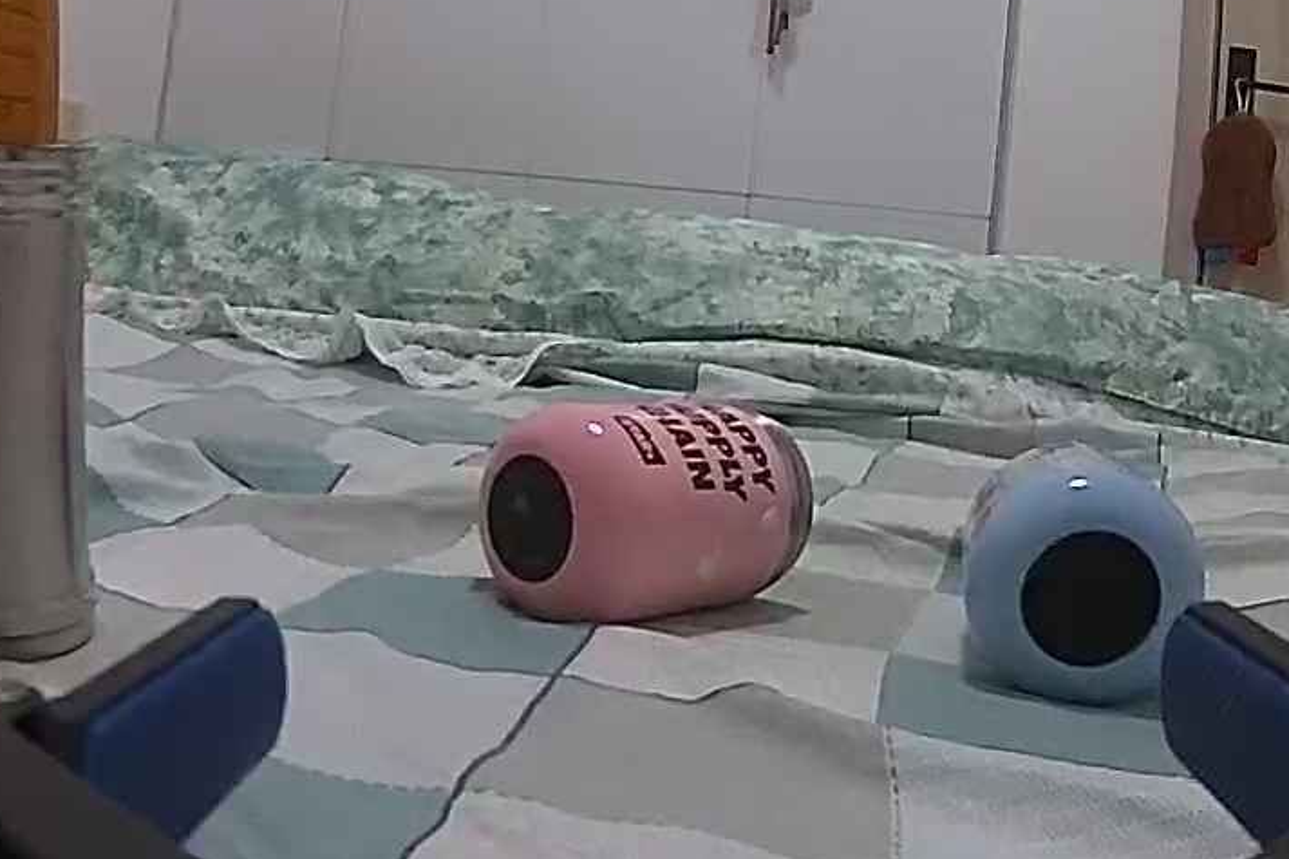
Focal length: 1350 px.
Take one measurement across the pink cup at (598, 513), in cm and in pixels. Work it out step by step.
Physical size ≈ 12.9 cm
Opposite edges: (483, 517), (812, 508)
Size in pixels = √((812 − 483)² + (517 − 508)²) = 329 px
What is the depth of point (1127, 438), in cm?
102.0
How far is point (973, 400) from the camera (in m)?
1.074
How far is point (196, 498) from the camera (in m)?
0.562
